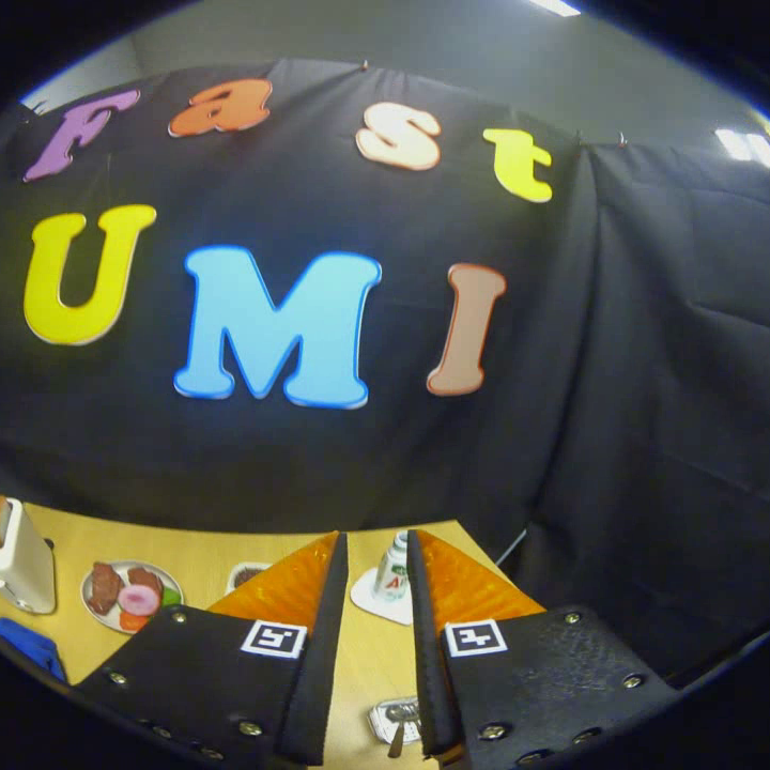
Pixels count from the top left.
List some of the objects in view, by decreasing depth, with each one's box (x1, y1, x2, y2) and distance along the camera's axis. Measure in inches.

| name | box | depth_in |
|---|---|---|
| orange letter | [427, 263, 507, 397] | 27.1 |
| yellow letter | [482, 128, 552, 203] | 24.2 |
| blue letter | [174, 246, 381, 409] | 23.9 |
| white saucer | [351, 568, 412, 626] | 21.1 |
| white bottle | [372, 530, 407, 602] | 20.4 |
| pink donut | [118, 585, 160, 616] | 14.9 |

